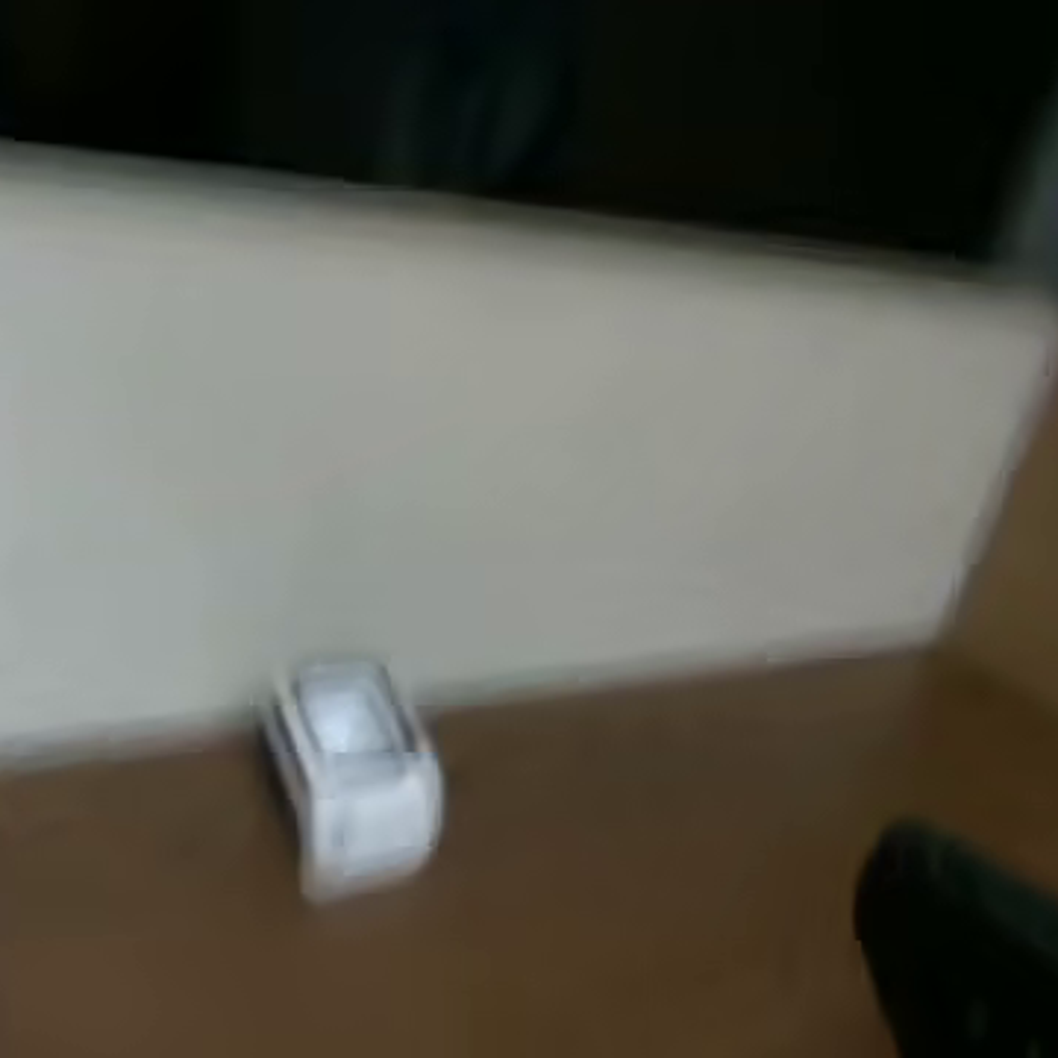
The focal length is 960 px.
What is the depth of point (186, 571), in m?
0.64
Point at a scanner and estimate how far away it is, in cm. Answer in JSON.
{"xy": [345, 771], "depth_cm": 59.5}
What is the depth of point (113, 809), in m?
0.63
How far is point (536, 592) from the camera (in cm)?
79.2
